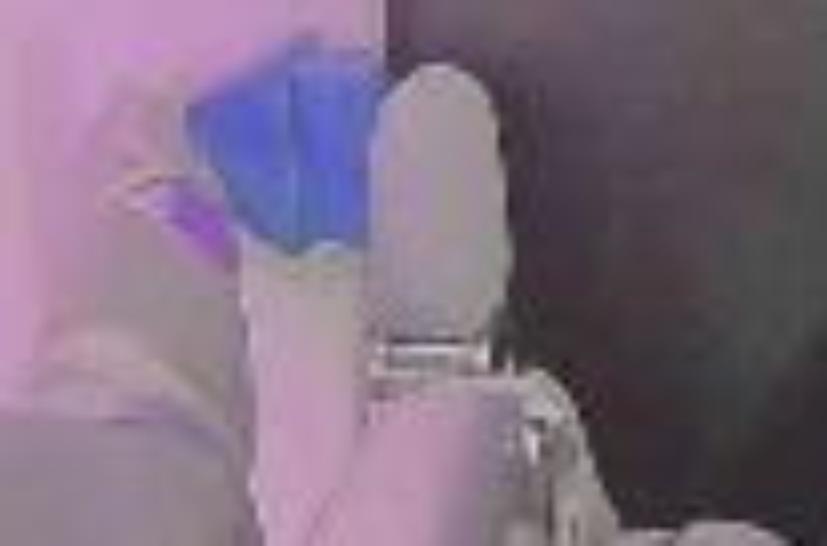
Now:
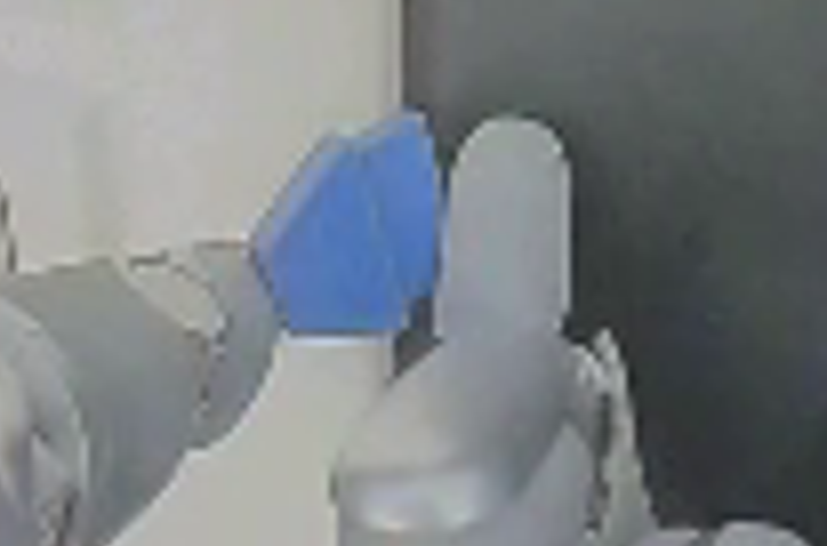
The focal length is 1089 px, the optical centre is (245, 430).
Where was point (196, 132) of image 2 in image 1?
[150, 49]
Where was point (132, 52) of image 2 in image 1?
out of view
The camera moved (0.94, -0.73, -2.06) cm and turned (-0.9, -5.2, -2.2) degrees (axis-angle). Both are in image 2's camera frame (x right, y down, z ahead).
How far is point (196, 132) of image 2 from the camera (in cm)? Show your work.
In image 1: (150, 49)
Lens distortion: too large to triangulate
Depth: about 16.5 cm
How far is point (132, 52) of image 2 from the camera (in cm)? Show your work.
In image 1: out of view, so can't triangulate
Depth: about 16.5 cm
